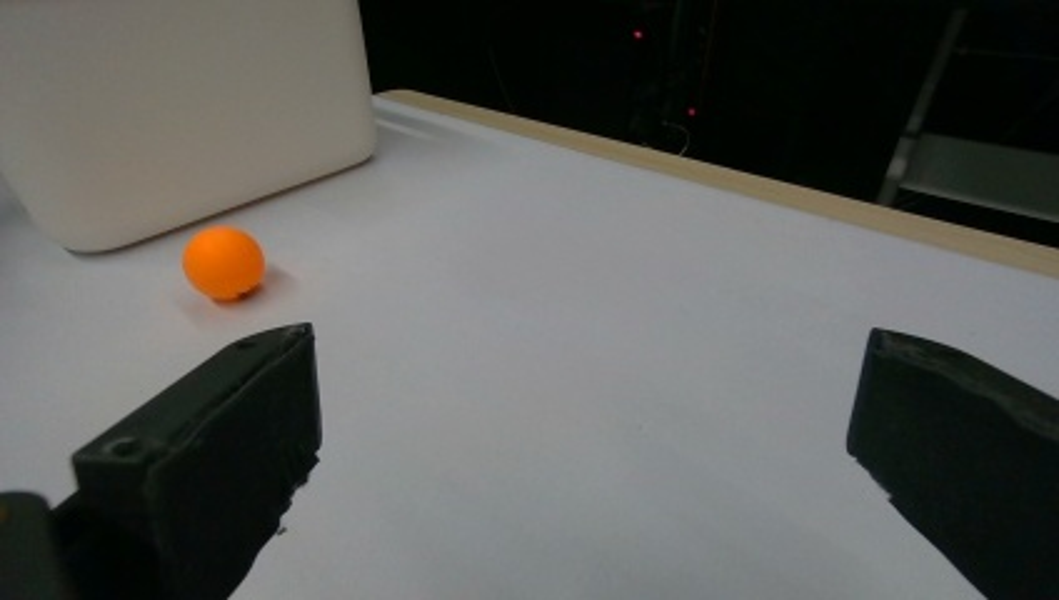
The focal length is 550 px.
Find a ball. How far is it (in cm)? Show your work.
Pixel: (223, 263)
Edge pixels: (195, 234), (253, 292)
Apparent size = √((253 − 195)² + (292 − 234)²) = 82 px
Physical size ≈ 4.2 cm
Depth = focal length × physical size / apparent size = 550 × 4.2 / 82 = 28.2 cm
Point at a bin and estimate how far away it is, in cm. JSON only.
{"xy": [176, 113], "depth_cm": 34.1}
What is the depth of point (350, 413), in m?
0.231
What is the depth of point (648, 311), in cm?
28.0
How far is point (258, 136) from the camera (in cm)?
38.6
